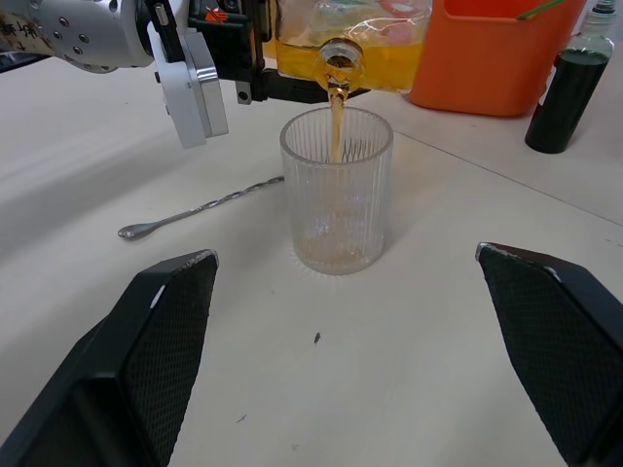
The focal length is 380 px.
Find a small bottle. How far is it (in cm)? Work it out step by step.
Pixel: (580, 63)
Endpoints: (554, 65), (596, 85)
Size in the image = sqrt((596 - 554)**2 + (85 - 65)**2) = 47 px
Physical size ~ 3.8 cm
Distance = focal length * physical size / size in the image = 380 * 3.8 / 47 = 30.7 cm
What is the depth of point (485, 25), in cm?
34.8
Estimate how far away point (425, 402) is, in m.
0.20
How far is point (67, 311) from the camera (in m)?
0.26
